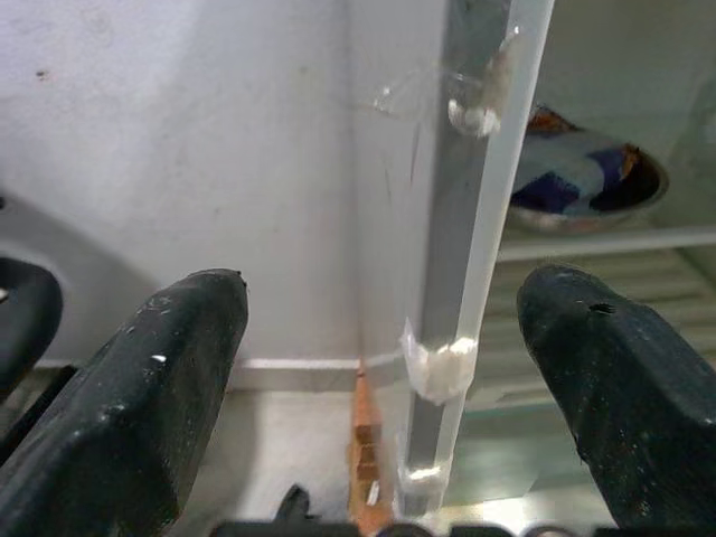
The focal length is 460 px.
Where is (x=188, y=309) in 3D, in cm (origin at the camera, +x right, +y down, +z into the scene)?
(-2.8, 0.7, 7.5)

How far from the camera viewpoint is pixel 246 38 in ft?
1.810

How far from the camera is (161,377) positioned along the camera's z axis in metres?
0.062

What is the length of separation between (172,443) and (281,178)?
638 mm

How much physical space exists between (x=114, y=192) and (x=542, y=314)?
2.432 feet

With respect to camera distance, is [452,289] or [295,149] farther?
[295,149]

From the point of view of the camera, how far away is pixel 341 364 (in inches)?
37.24

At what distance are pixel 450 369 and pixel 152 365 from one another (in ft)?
0.600

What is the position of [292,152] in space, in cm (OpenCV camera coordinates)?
(-9.5, -16.7, 65.0)

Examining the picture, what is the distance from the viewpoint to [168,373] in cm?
6.3

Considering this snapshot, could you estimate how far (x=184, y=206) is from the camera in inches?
28.00

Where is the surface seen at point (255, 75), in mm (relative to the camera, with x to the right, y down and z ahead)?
(-133, -249, 581)

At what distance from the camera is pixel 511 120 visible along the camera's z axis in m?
0.141

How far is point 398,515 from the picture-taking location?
1.106ft

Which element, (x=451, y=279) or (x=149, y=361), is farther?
(x=451, y=279)

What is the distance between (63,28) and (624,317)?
686 mm

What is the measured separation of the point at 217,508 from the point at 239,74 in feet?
2.411

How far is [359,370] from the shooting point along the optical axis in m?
0.934

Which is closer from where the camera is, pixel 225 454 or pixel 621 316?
pixel 621 316

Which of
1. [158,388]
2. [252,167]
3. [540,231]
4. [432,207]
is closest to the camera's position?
[158,388]

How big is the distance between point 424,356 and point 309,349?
0.738m

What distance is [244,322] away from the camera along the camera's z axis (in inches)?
4.11

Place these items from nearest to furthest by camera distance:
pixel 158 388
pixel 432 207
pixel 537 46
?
pixel 158 388 → pixel 537 46 → pixel 432 207
